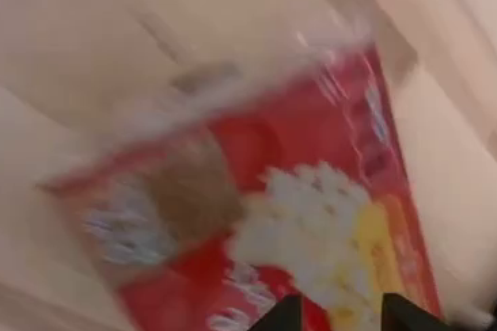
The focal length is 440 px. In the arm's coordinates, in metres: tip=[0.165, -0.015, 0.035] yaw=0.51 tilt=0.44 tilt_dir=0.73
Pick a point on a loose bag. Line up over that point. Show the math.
Loose bag: at (281, 212)
Where the gripper would land: (297, 270)
Gap right in the picture ≈ -0.005 m
Gap up in the picture ≈ 0.019 m
Picture right, in the arm's axes = (cos(yaw), sin(yaw)) = (cos(0.51), sin(0.51)) = (0.873, 0.488)
Picture up, in the arm's axes = (-sin(yaw), cos(yaw)) = (-0.488, 0.873)
Move = gap right · picture right + gap up · picture up = -0.005 · (0.873, 0.488) + 0.019 · (-0.488, 0.873) = (-0.014, 0.014) m
Goal = tip + move = (0.165, -0.015) + (-0.014, 0.014) = (0.151, -0.001) m
Distance to move = √((-0.014)² + 0.014²) = 0.01980 m
Already lined up (within 0.02 m)? 0.01980 < 0.02, so yes
